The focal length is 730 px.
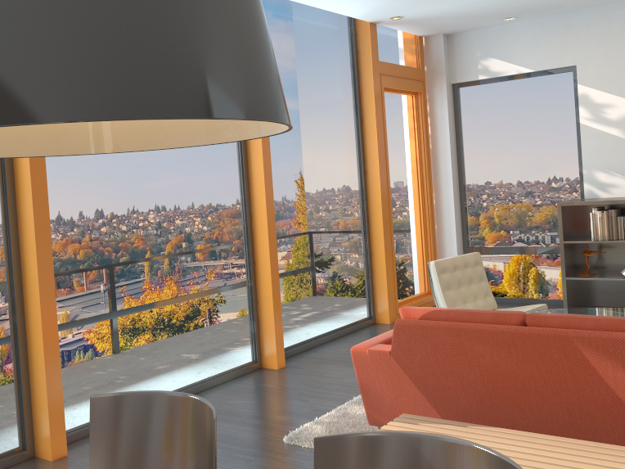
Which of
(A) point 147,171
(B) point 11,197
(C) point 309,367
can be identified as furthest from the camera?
(C) point 309,367

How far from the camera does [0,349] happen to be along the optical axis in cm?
419

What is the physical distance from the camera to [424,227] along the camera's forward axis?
859 cm

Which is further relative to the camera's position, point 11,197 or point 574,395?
point 11,197

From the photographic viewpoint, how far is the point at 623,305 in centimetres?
762

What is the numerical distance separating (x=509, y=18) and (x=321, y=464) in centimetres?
711

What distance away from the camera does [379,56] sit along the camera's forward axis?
7.86 m

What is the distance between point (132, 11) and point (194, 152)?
4883 mm

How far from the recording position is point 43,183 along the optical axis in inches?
166

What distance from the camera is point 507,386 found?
3500 millimetres

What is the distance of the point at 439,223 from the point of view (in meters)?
8.68

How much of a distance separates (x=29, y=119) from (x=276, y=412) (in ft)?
14.6

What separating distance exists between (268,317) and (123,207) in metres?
1.70

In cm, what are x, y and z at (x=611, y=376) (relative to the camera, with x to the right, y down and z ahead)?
(128, 61, 322)

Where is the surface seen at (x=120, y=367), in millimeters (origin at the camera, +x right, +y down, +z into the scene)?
(-1311, 904, 4938)

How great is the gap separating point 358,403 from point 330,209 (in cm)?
258

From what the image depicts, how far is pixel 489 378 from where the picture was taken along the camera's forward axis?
3.54 meters

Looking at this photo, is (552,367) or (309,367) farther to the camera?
(309,367)

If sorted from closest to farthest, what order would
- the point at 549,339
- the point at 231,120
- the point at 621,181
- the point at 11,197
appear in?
the point at 231,120 → the point at 549,339 → the point at 11,197 → the point at 621,181

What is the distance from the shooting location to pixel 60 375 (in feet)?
14.1

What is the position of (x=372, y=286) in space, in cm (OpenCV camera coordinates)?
(63, 54, 774)

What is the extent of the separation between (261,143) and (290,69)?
3.43ft
